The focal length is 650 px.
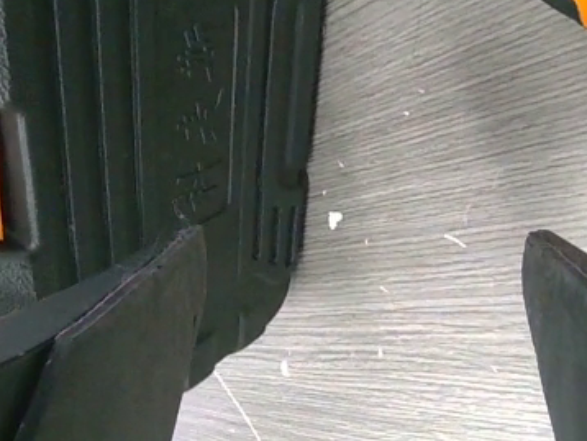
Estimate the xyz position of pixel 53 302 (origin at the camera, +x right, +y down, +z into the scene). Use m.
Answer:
(-0.036, 0.012, 0.104)

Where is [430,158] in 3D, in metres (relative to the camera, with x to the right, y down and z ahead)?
(0.051, -0.023, 0.235)

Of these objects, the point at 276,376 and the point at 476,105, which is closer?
the point at 476,105

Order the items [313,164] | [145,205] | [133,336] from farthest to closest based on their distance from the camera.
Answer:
[313,164] > [145,205] > [133,336]

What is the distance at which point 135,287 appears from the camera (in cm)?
11.1

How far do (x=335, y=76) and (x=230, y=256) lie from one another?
0.275 feet

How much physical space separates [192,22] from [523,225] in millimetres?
127

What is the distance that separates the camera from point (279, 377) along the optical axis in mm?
362

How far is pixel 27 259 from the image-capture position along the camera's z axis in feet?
0.616

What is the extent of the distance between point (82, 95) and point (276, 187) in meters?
0.109

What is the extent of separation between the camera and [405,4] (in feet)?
0.727

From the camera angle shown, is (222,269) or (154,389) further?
(222,269)

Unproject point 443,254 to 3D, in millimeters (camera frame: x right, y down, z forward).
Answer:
(58, 13, 244)

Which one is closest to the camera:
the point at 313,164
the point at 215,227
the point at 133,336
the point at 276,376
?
the point at 133,336

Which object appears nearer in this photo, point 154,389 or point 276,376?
point 154,389

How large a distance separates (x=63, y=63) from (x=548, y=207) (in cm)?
15.0

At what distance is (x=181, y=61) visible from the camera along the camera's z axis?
0.666 feet

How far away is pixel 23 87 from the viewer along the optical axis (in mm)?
165

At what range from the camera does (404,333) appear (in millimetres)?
275

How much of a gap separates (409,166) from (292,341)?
5.36 inches

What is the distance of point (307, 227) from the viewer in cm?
30.3

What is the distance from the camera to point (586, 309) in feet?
0.337

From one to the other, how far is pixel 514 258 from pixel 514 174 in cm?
3.0
